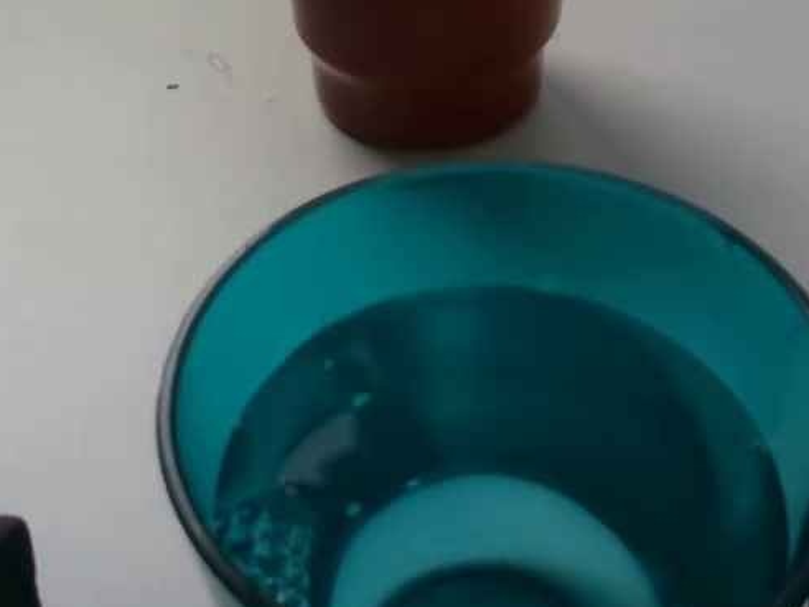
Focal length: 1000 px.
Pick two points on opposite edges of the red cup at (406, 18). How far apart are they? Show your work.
True span: about 7.2 cm
Endpoints: (295, 18), (557, 18)
Span in pixels = 557 - 295 = 262 px
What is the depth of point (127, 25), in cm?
34.1
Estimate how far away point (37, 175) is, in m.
0.287
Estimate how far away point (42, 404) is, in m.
0.227
